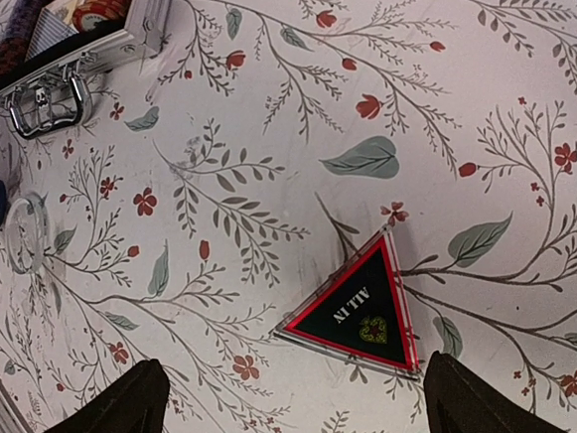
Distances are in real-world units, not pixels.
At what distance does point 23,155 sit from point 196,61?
191 mm

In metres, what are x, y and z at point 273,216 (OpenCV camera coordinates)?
(-0.007, 0.000, 0.156)

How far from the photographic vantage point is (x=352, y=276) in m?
0.14

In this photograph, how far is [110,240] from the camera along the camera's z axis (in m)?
0.19

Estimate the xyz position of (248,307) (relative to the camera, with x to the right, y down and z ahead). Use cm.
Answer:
(-1.9, 4.3, 15.8)

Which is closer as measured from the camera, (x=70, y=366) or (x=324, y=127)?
(x=324, y=127)

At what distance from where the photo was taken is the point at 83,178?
0.20 metres

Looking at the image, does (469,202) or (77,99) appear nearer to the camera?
(469,202)

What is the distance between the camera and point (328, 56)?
0.15 m

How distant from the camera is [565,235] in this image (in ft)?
0.38

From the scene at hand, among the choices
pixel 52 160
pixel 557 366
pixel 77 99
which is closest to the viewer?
pixel 557 366

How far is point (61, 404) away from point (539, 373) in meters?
0.32

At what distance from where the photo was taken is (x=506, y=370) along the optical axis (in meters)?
0.12

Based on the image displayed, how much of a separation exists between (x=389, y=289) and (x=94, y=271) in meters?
0.17

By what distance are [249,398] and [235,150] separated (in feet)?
0.41

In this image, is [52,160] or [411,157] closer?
[411,157]

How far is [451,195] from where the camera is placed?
0.436ft

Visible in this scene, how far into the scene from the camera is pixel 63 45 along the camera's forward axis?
0.17 metres

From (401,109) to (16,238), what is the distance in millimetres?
287

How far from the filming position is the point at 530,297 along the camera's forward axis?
119mm

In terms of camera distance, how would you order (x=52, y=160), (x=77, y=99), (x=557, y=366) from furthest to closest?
(x=52, y=160) > (x=77, y=99) > (x=557, y=366)

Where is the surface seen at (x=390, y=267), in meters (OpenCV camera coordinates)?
(0.042, 0.021, 0.135)

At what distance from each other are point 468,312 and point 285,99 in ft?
0.42
